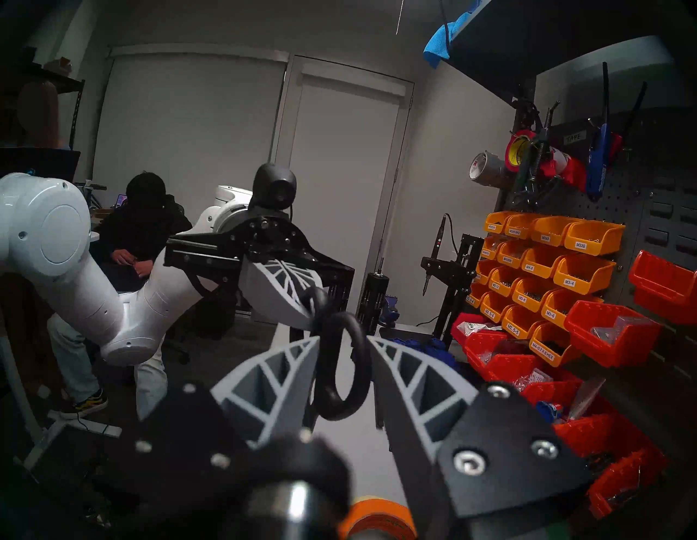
The camera's distance to the point at (320, 196) comes out to 2.32 m.
Between the point at (264, 312) and the point at (354, 47), the more distant from the lens is the point at (354, 47).
The distance separating the point at (320, 196) and the point at (212, 49) is roughly 1.62 m.
The estimated depth of the point at (222, 307) from the camera is 2.20 m.
A string stretched from the point at (152, 106) to the point at (264, 312) would measure 2.90 m.
